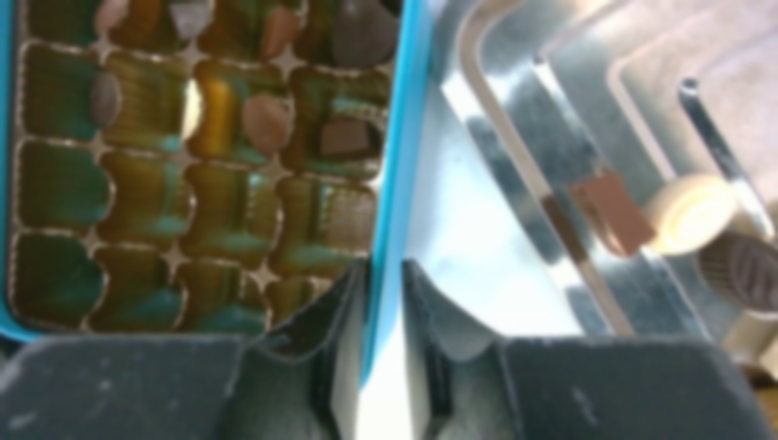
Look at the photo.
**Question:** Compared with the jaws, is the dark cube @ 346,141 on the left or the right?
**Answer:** left

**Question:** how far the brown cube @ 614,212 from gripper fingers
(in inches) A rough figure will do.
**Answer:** 4 inches

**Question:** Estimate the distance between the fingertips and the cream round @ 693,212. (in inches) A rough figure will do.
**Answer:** 5 inches

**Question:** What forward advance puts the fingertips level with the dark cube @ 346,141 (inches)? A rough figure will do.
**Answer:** 2 inches

